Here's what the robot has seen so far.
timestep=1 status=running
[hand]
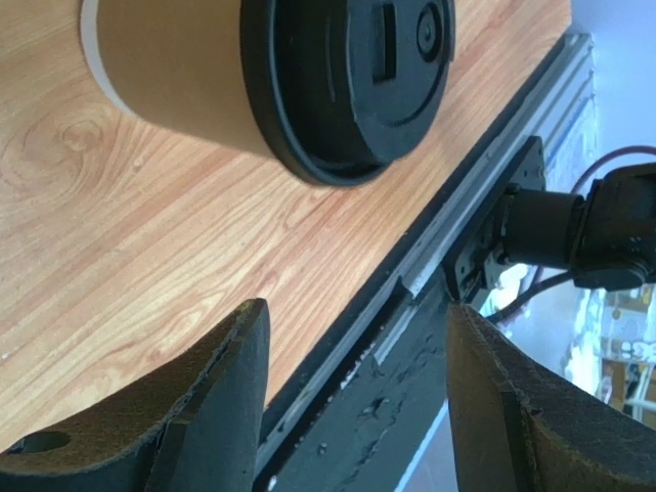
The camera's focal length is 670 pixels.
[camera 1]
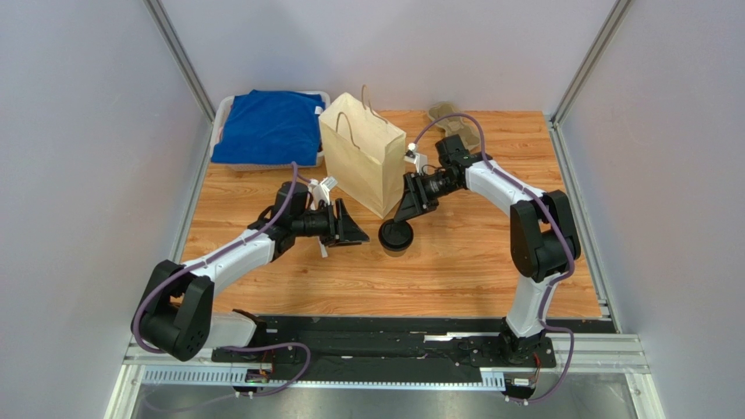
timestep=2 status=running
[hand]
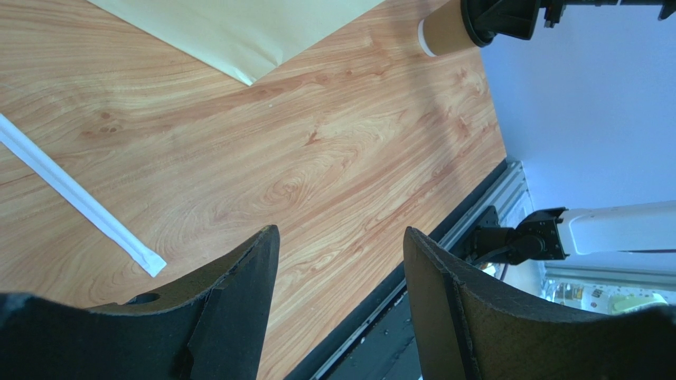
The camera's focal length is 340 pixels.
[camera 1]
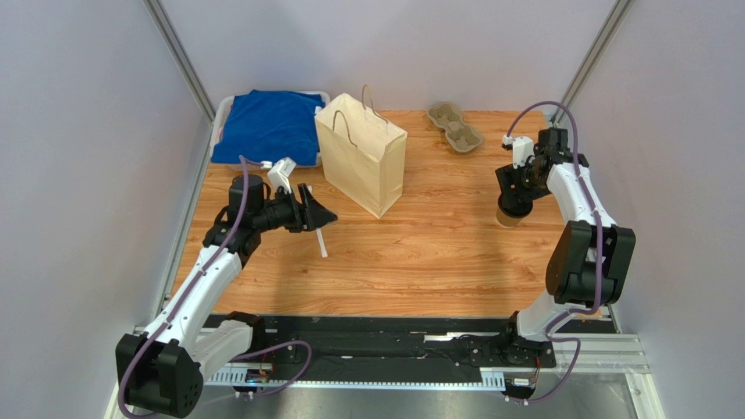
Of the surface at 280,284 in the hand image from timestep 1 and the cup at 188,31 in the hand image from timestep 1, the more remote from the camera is the surface at 280,284 in the hand image from timestep 1.
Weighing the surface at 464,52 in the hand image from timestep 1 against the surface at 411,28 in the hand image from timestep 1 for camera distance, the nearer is the surface at 411,28 in the hand image from timestep 1.
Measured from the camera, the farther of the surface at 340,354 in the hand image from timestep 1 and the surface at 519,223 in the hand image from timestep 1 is the surface at 519,223 in the hand image from timestep 1.
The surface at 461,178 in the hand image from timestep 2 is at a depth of 0.612 m.
